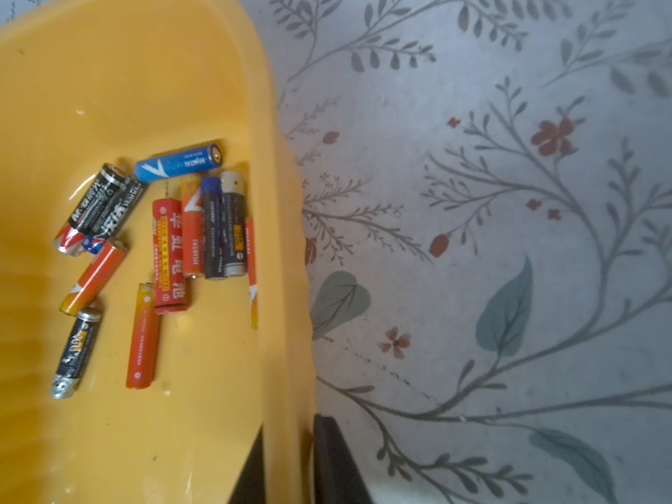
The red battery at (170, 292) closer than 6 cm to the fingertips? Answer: Nope.
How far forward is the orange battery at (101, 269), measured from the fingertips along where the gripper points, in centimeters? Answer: 6.9 cm.
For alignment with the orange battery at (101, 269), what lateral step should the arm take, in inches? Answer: 3.9 in left.
